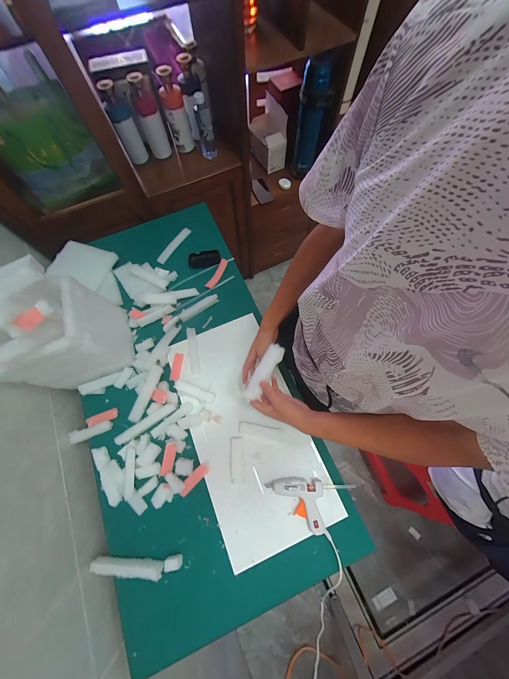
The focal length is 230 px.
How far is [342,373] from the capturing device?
352 mm

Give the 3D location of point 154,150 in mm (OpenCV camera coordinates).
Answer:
(-402, -758, 914)

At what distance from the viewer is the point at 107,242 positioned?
888 millimetres

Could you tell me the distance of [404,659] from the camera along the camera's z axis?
1006 mm

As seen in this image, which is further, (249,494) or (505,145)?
(249,494)

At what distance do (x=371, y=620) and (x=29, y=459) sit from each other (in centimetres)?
163.2

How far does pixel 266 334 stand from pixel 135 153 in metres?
0.920

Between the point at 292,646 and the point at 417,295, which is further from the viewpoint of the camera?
the point at 292,646

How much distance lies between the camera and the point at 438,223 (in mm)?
172

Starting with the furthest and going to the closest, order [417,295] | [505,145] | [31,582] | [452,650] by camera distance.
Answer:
1. [452,650]
2. [31,582]
3. [417,295]
4. [505,145]

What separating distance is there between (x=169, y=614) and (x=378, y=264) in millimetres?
807

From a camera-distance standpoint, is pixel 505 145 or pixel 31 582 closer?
pixel 505 145

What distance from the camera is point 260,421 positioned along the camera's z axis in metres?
0.631

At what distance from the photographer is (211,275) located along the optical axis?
2.682ft

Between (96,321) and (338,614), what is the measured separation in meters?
1.721

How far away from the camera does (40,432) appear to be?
58.4 cm

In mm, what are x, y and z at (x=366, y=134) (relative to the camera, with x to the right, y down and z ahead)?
(106, -193, 215)

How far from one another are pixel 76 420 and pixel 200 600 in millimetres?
552

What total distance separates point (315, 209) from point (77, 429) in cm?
79.8

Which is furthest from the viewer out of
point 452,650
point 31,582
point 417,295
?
point 452,650

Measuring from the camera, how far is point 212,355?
703 mm

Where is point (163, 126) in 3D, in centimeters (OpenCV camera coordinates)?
(-34.1, -79.3, 85.1)

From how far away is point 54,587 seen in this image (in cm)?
48.6
